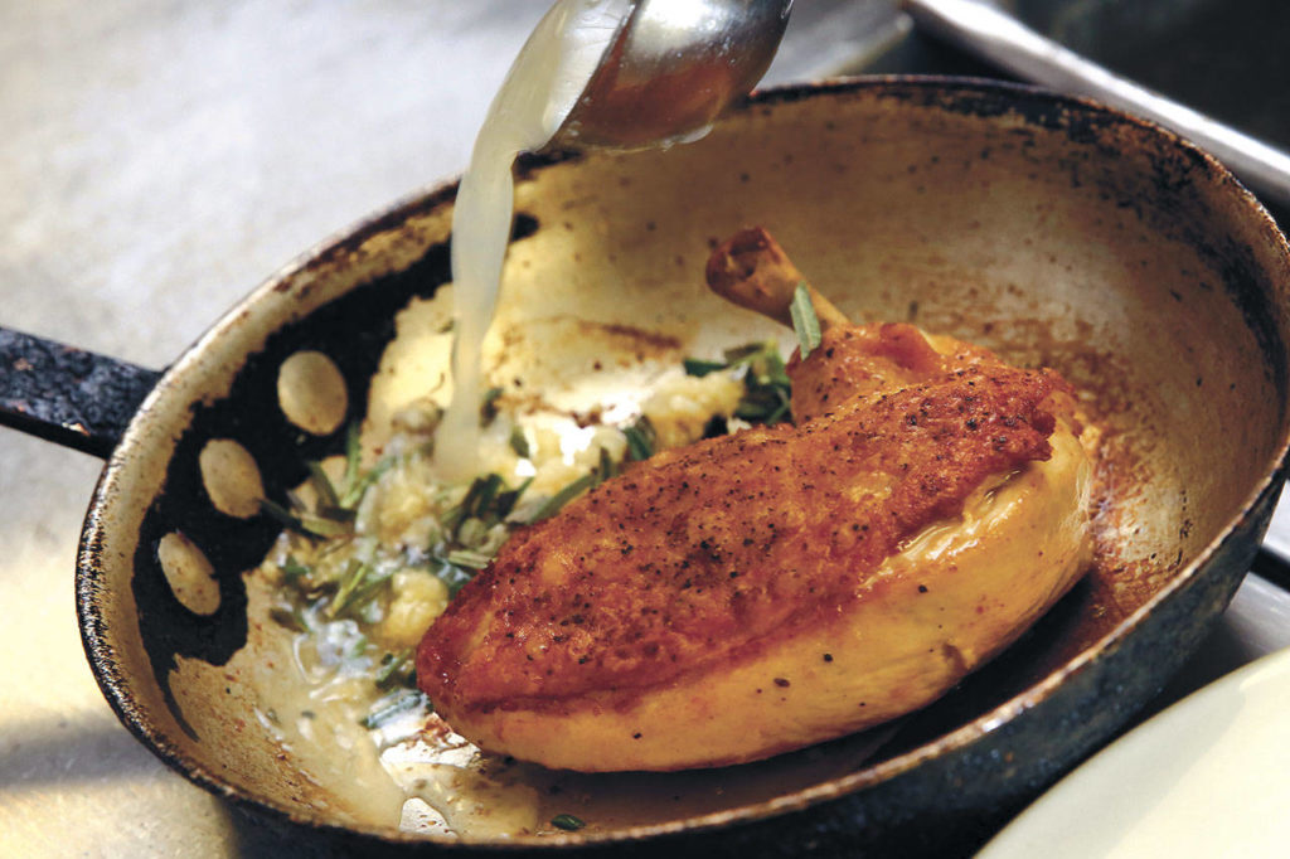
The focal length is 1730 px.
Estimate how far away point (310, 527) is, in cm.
43.3
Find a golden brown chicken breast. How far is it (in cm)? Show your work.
Location: (777, 567)
Opposite edges: (442, 711), (1077, 442)
Apparent size = sqrt((1077 - 442)^2 + (711 - 442)^2) = 690 px
True size ≈ 14.0 cm
Distance from the camera = focal length * true size / apparent size = 1730 * 14.0 / 690 = 35.1 cm
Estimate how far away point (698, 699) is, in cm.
34.6
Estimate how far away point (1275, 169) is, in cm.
45.6
